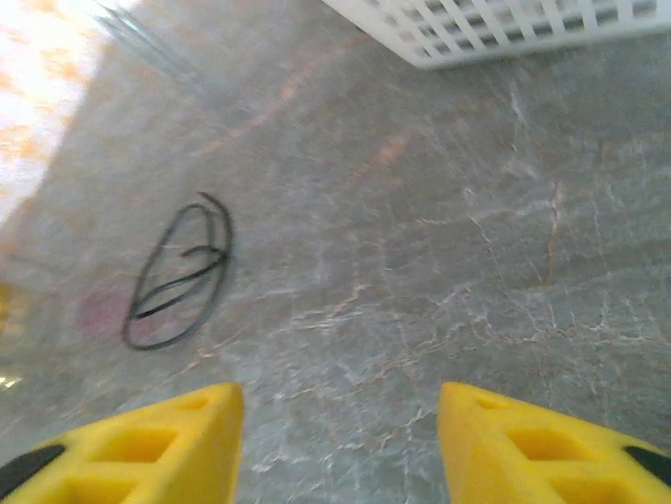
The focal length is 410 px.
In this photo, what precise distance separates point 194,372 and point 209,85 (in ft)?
0.821

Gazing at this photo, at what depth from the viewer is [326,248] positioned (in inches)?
8.10

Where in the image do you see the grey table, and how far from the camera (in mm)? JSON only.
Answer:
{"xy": [440, 242], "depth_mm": 171}

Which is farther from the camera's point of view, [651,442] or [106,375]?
[106,375]

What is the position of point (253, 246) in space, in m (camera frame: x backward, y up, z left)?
(-0.239, 0.001, 0.050)

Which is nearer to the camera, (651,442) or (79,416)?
(651,442)

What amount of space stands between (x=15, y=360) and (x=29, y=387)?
5.7 cm

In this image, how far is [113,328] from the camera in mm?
296

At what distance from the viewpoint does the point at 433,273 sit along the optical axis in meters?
0.167

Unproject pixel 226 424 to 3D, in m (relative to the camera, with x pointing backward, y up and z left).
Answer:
(-0.082, -0.035, 0.023)

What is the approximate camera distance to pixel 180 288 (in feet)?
0.872

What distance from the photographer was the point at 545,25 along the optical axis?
152mm

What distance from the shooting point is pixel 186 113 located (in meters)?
0.363

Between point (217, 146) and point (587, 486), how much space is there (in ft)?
0.990

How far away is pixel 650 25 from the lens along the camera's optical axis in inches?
5.67

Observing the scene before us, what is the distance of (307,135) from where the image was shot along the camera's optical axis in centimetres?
24.9

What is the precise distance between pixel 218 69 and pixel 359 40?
0.520 feet

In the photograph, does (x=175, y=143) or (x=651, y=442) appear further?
(x=175, y=143)
